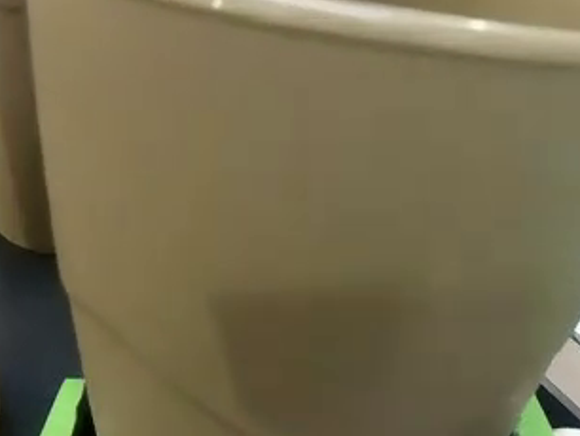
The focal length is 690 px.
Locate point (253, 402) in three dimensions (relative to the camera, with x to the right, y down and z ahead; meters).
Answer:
(-0.004, 0.021, 0.075)

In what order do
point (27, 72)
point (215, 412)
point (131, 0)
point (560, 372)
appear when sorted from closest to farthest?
point (131, 0), point (215, 412), point (27, 72), point (560, 372)

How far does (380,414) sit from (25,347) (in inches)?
7.21

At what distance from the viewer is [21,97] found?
0.743 feet

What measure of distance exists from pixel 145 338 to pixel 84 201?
0.017m

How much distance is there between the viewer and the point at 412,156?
0.178ft

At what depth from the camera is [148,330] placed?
0.073 meters

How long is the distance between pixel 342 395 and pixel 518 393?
27mm

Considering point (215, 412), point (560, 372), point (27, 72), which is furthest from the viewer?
point (560, 372)

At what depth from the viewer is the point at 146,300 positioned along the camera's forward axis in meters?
0.070

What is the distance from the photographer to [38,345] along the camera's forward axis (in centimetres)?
22.8

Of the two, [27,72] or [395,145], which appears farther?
[27,72]

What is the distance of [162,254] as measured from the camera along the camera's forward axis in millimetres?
66

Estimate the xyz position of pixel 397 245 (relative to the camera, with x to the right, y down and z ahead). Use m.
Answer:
(0.010, 0.003, 0.062)

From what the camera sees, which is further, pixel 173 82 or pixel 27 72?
pixel 27 72

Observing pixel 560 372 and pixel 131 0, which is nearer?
pixel 131 0

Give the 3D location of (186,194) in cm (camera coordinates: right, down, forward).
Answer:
(-0.9, -0.2, 6.1)

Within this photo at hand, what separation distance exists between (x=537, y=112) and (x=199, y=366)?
43 mm

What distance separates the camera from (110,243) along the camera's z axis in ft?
0.226

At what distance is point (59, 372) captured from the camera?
21.9 centimetres

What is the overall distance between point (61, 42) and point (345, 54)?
0.030 meters

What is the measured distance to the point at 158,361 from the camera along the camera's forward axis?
2.96 inches
